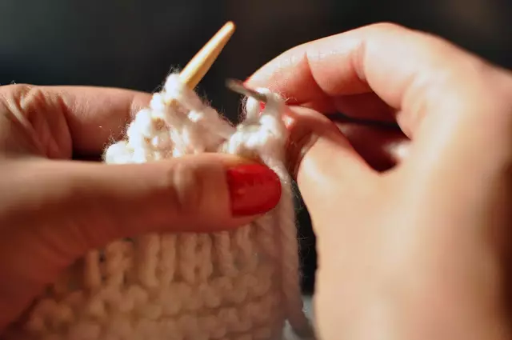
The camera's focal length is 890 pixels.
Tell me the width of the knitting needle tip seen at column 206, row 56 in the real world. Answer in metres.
0.005 metres.
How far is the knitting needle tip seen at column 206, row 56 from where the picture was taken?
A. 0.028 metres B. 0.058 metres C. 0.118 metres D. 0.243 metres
D.
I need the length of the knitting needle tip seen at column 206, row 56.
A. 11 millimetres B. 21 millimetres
B.
